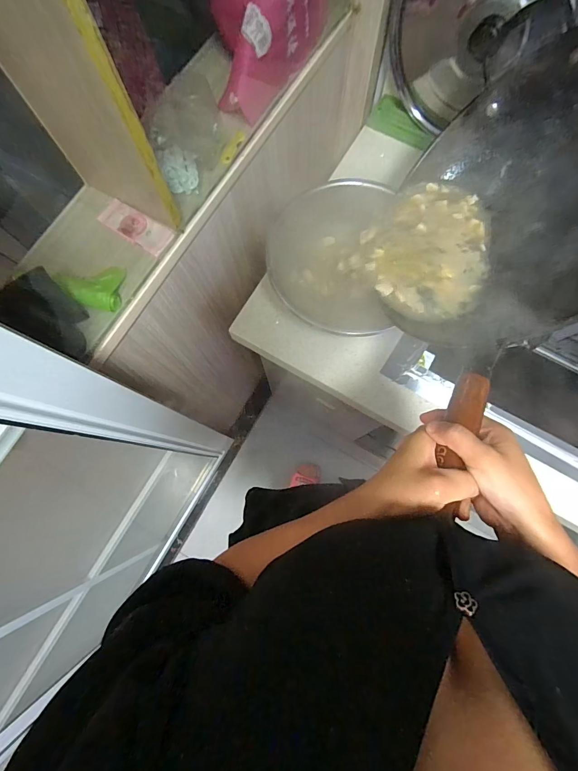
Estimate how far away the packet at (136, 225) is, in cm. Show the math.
Opposite edges: (105, 208), (168, 246)
Real span: about 10.4 cm
Span in the image = sqrt((168 - 105)^2 + (246 - 208)^2) = 74 px
Focal length: about 360 px
Depth = focal length * real span / span in the image = 360 * 10.4 / 74 = 50.6 cm
